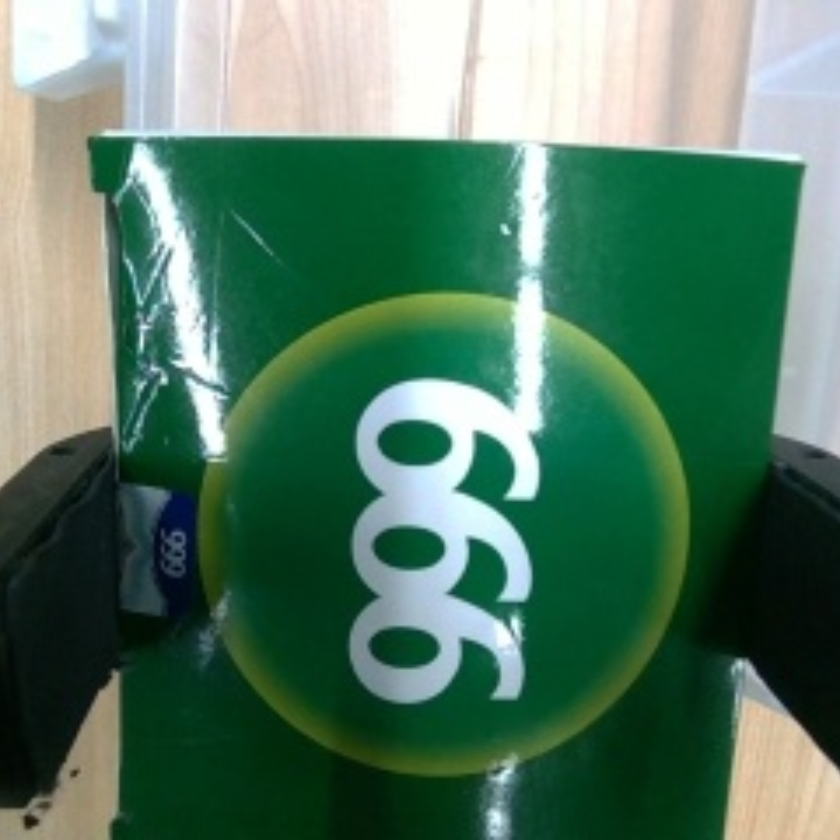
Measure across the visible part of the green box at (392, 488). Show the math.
Physical size: about 6.8 cm
Opposite edges: (155, 488), (757, 488)
Size in pixels = 757 - 155 = 602 px
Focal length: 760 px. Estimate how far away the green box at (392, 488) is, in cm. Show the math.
Depth = focal length * physical size / size in pixels = 760 * 6.8 / 602 = 8.6 cm
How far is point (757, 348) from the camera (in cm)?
8.3
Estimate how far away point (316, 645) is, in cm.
8.7
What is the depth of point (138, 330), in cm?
8.4
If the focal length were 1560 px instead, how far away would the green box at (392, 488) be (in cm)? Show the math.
Depth = focal length * physical size / size in pixels = 1560 * 6.8 / 602 = 17.6 cm
